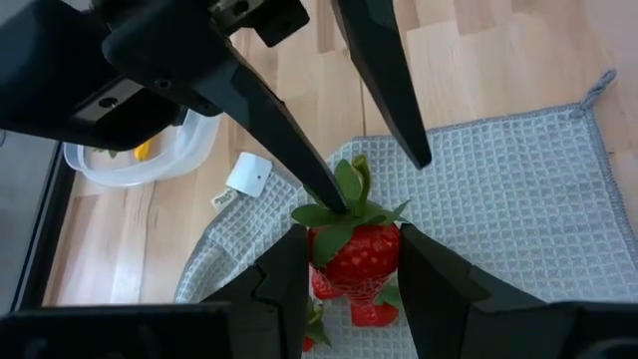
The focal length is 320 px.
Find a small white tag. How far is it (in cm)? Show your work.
Location: (224, 198)
Endpoints: (214, 206), (233, 190)
Size in pixels = √((233 - 214)² + (206 - 190)²) = 25 px
Physical size ≈ 2.2 cm
Distance = focal length × physical size / size in pixels = 320 × 2.2 / 25 = 28.2 cm
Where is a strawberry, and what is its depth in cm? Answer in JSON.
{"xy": [353, 237], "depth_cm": 9.6}
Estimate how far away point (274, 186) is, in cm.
28.5
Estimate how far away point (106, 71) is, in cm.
11.4
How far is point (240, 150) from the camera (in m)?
0.32
